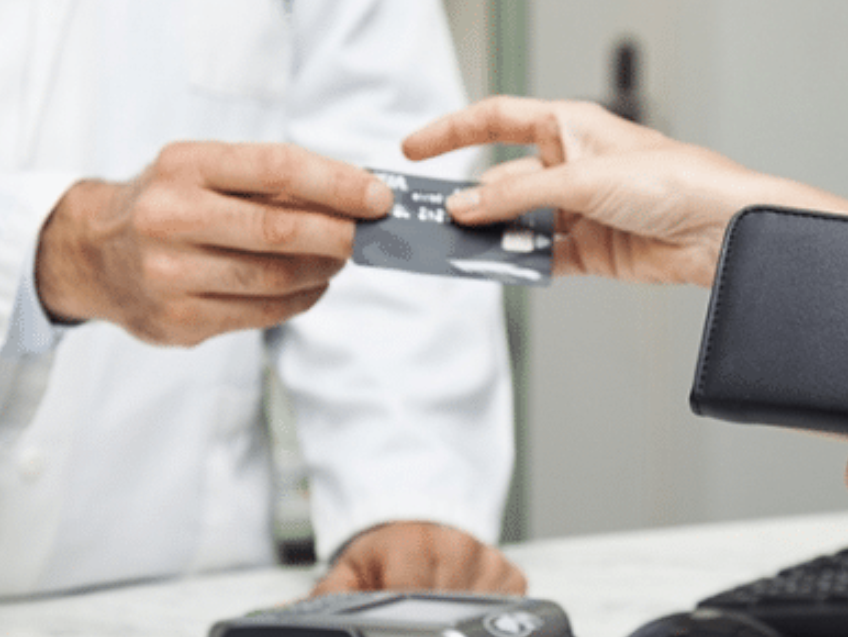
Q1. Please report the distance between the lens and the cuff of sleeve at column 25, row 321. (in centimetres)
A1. 102 cm

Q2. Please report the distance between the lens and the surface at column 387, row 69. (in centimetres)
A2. 129 cm

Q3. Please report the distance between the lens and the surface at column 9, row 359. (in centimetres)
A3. 104 cm

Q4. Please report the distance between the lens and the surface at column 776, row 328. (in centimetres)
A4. 80 cm

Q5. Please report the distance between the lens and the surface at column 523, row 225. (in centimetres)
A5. 96 cm

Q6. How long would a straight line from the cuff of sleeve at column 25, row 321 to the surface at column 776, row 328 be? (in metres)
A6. 0.41 m

